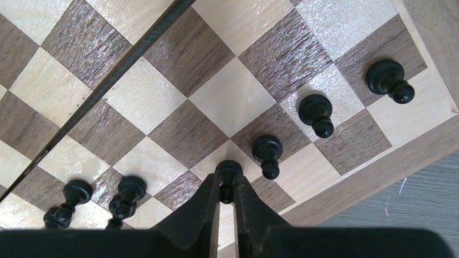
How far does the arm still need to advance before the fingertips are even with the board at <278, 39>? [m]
The board at <278, 39>: 0.032m.

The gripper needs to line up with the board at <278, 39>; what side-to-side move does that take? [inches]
About 0.9in to the right.

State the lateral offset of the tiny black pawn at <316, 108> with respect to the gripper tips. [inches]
Just about 1.6in to the right.

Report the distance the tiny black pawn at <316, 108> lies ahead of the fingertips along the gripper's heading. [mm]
I'd say 17mm.

